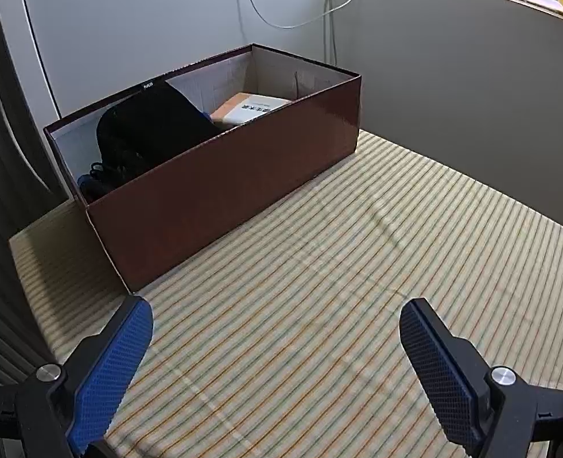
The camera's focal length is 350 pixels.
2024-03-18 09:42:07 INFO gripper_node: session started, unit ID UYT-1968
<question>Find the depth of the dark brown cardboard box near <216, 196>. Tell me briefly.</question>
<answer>Close to 26.8 cm.</answer>
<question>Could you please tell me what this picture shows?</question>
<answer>A two-fingered gripper is over a striped surface, with an open, dark reddish-brown container holding a black item and an orange and white item near a grey wall.</answer>
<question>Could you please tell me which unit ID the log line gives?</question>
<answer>The unit ID in the log line is UYT-1968.</answer>
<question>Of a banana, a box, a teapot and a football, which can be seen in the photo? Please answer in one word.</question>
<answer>Box</answer>
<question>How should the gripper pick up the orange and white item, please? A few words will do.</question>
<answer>Gently, from above, avoiding the sides.</answer>
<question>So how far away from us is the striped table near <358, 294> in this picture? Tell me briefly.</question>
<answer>Depth: 26.4 cm.</answer>
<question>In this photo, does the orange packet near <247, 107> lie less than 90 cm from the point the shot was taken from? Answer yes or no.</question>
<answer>Yes.</answer>
